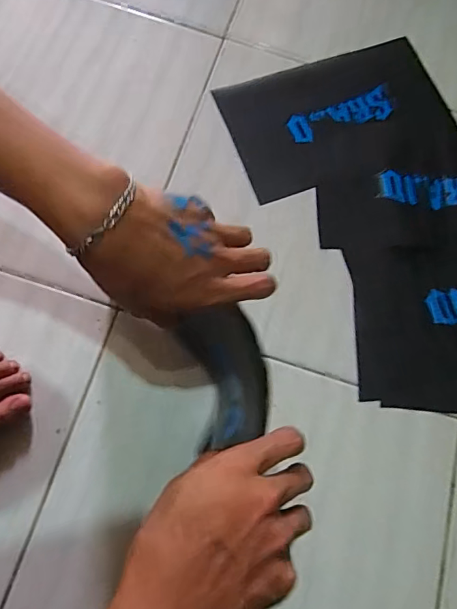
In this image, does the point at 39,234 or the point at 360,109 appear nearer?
the point at 39,234

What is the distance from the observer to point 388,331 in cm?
55.6

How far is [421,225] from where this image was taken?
56.8 centimetres

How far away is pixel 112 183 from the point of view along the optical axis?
0.871ft

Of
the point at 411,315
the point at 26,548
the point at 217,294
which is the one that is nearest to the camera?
the point at 217,294

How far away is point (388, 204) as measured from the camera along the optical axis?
0.571 m

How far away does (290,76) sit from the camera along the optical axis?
0.608 m

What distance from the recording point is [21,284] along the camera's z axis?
1.743ft

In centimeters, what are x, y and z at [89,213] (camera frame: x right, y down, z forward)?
(-7.8, -5.1, 26.2)

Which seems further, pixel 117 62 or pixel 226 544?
pixel 117 62

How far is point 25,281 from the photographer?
1.745ft

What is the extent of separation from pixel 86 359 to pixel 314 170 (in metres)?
0.348

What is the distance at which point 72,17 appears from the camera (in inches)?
24.17

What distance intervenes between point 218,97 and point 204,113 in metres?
0.031

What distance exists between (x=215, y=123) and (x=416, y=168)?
25.7 cm

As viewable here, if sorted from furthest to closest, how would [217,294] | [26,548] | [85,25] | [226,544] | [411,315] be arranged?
1. [85,25]
2. [411,315]
3. [26,548]
4. [217,294]
5. [226,544]

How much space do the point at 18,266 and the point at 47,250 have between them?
0.038 meters

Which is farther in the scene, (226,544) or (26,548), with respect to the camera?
(26,548)

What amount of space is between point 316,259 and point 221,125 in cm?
20.5

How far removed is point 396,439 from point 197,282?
1.101 feet

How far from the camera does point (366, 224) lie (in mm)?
567

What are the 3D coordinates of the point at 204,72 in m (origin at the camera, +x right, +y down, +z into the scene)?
(-0.032, -0.302, 0.590)

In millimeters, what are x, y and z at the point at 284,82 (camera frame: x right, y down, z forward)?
(73, -295, 604)
